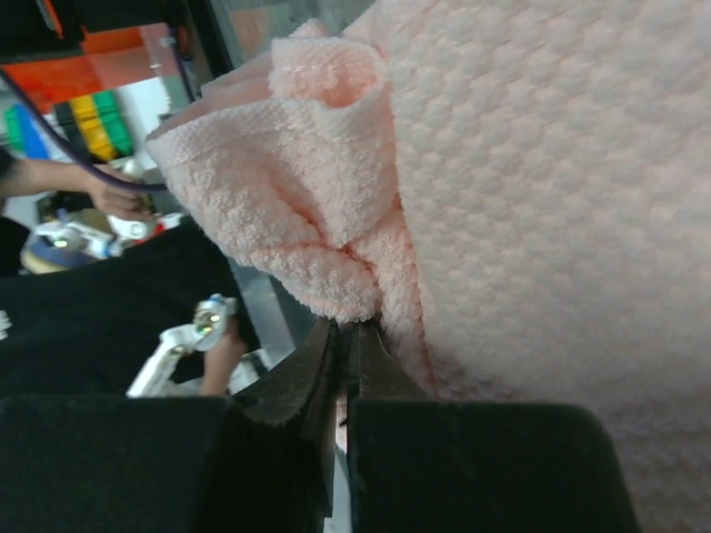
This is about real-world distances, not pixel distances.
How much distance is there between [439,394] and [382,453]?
97 mm

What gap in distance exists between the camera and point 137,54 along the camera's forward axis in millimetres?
927

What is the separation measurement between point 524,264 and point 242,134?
0.075 metres

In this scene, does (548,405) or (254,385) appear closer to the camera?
(548,405)

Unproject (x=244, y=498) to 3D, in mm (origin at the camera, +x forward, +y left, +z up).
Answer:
(40, 11, -22)

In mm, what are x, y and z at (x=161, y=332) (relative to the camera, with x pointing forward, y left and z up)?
(983, 459, -155)

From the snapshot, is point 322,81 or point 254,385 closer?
point 254,385

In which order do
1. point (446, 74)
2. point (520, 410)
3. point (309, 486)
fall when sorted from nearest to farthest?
point (520, 410) < point (309, 486) < point (446, 74)

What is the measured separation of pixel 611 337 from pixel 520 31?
5.4 cm

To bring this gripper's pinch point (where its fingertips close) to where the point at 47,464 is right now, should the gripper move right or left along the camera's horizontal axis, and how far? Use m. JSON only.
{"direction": "left", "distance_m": 0.017}

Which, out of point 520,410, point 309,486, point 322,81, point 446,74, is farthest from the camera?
point 322,81

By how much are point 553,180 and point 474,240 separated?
0.080 ft

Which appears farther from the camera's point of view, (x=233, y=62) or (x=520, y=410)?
(x=233, y=62)

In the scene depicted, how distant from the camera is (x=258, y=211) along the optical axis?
0.116 meters

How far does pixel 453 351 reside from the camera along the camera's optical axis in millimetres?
113

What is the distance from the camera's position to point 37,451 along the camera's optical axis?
3.2cm

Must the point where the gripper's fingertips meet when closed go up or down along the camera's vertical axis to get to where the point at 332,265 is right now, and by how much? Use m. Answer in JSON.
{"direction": "up", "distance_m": 0.018}

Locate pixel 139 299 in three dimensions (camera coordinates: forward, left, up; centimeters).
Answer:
(100.3, 52.0, -8.1)

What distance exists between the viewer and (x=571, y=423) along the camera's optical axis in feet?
0.107

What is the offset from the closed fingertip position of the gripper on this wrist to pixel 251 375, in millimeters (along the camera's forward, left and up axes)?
(838, 250, -235)

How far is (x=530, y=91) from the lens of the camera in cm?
7.2

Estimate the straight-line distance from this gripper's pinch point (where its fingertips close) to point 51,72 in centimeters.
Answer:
104.3

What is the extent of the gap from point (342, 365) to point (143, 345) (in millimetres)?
1004

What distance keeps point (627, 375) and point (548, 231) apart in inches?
1.13

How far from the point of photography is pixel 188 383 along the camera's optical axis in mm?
989

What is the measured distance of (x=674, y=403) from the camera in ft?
0.228

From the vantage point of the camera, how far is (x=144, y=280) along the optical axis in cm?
102.7
